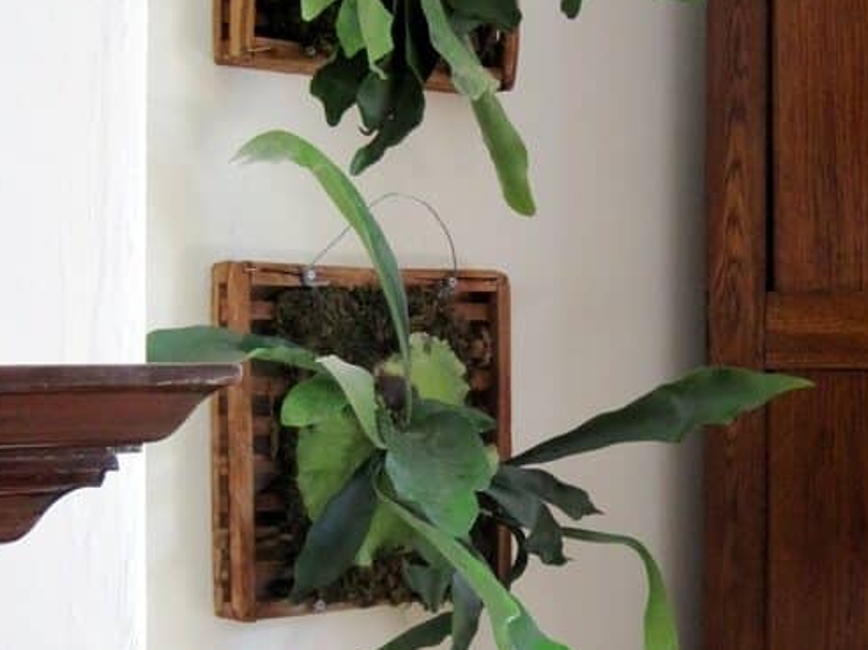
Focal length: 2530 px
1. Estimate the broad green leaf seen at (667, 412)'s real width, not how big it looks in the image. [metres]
My estimate is 0.05 metres.
